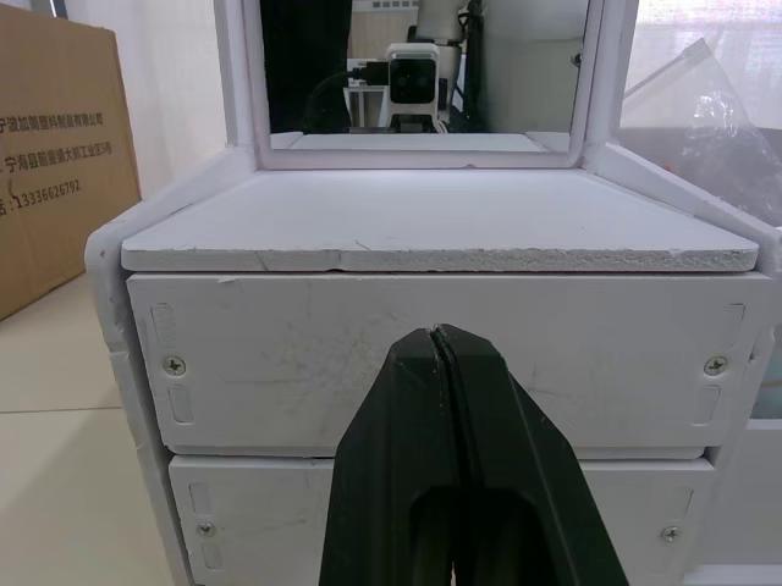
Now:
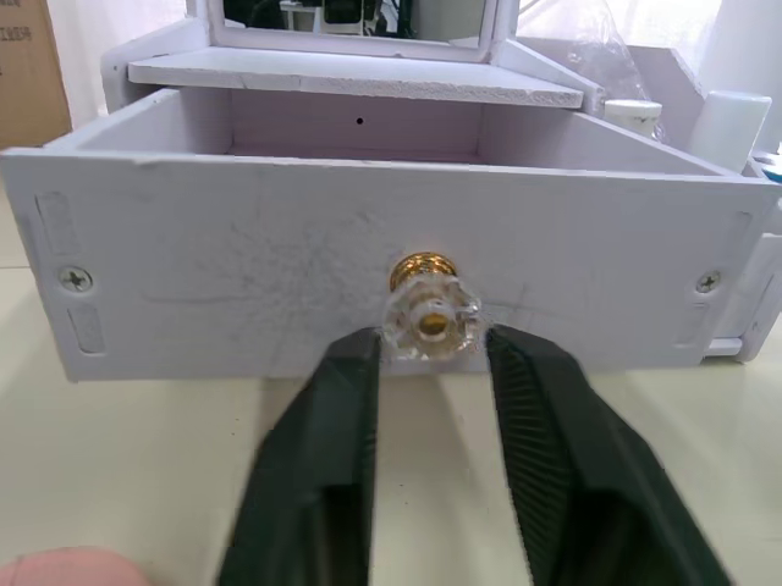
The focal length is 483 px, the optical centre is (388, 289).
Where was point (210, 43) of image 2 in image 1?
[256, 167]
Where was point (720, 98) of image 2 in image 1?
out of view
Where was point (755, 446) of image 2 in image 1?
out of view
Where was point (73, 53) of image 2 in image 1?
[154, 156]
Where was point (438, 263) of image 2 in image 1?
moved
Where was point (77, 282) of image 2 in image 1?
moved
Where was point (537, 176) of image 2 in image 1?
moved
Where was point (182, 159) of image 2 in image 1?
moved
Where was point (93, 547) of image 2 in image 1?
out of view
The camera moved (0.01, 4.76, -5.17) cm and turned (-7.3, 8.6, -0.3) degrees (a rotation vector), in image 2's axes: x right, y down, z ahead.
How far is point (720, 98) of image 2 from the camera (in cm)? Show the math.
In image 1: out of view, so can't triangulate
Depth ≈ 20.4 cm
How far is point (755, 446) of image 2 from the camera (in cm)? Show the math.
In image 1: out of view, so can't triangulate
Depth ≈ 18.1 cm
